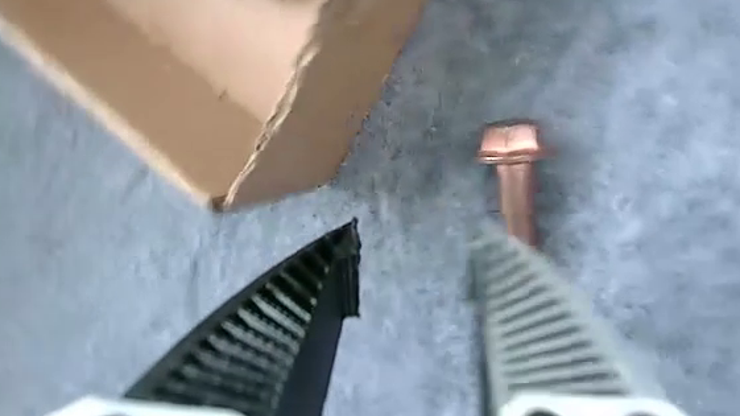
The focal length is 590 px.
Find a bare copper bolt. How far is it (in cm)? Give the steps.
Location: (512, 171)
Endpoints: (505, 223), (511, 124)
Span in the image = sqrt((511 - 505)^2 + (223 - 124)^2) = 99 px
Actual span ≈ 2.6 cm
Depth = focal length * actual span / span in the image = 590 * 2.6 / 99 = 15.5 cm
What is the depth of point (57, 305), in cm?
25.8
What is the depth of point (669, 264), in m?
0.143
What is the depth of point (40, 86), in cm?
25.5
